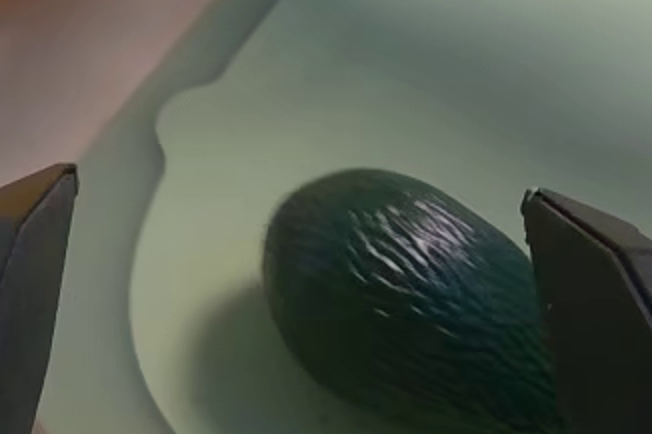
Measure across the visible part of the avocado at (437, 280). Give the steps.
Actual size ≈ 5.3 cm
Edges: (392, 418), (463, 205)
Size in the image = √((463 - 392)² + (418 - 205)²) = 225 px
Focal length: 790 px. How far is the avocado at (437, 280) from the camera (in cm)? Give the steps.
Depth = focal length × actual size / size in the image = 790 × 5.3 / 225 = 18.6 cm
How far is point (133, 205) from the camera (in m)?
0.25
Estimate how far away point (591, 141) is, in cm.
27.0
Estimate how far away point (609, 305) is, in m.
0.10
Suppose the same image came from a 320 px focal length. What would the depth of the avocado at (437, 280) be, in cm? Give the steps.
Depth = focal length × actual size / size in the image = 320 × 5.3 / 225 = 7.5 cm
